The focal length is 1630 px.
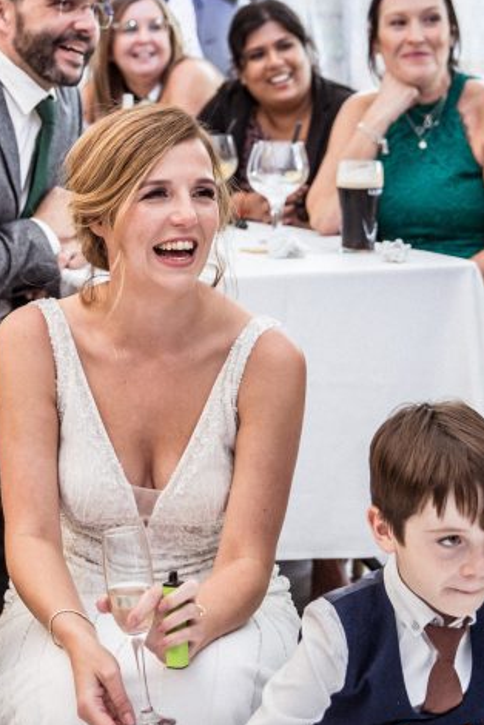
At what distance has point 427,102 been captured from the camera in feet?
11.7

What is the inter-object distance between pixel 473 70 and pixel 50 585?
330 cm

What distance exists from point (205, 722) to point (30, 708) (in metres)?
0.23

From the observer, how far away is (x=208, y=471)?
7.56 feet

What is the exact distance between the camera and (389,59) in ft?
11.7

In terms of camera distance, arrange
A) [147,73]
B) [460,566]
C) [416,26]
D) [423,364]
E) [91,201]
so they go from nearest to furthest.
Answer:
[460,566]
[91,201]
[423,364]
[416,26]
[147,73]

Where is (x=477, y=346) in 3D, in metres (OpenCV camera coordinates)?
(0.41, -0.03, 2.85)

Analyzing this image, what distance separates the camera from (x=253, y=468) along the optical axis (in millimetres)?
2268

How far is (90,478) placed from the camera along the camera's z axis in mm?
2296

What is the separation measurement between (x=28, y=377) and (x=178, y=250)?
281 millimetres

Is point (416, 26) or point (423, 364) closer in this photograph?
point (423, 364)

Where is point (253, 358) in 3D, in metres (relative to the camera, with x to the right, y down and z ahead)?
(0.02, -0.01, 2.32)

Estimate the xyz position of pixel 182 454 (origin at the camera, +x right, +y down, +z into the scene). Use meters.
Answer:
(-0.08, 0.13, 2.32)

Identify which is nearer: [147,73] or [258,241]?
[258,241]

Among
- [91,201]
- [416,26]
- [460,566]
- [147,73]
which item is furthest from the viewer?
[147,73]

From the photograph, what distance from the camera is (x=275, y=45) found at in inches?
153

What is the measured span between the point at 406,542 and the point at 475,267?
1012 millimetres

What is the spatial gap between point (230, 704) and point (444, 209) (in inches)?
64.6

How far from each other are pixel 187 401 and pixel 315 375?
0.58m

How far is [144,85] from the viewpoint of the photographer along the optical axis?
14.9 ft

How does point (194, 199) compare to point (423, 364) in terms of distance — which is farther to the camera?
point (423, 364)

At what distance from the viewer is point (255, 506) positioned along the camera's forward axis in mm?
2255

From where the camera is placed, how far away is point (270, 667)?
220cm
